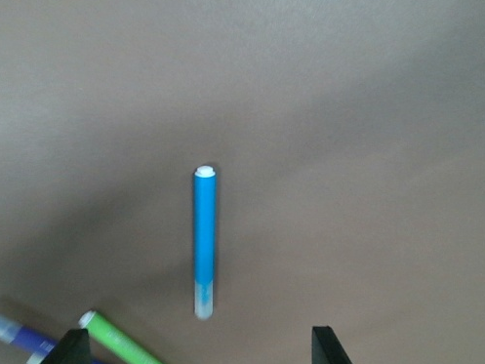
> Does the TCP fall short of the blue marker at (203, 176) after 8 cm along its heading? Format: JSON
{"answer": true}
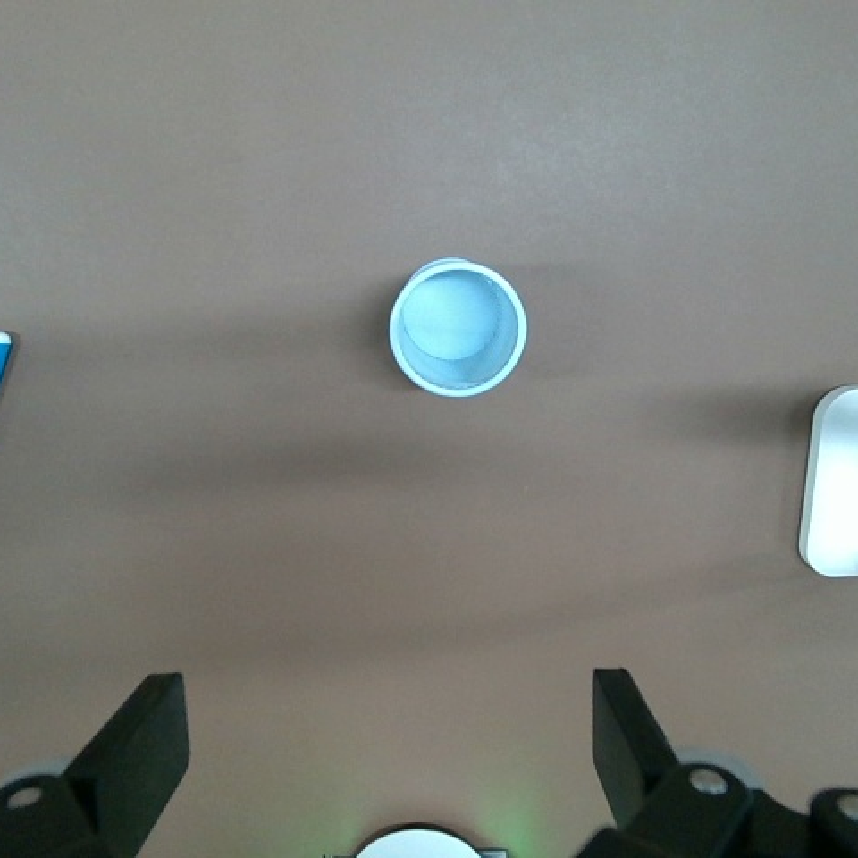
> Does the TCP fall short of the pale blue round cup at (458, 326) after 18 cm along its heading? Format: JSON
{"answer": true}
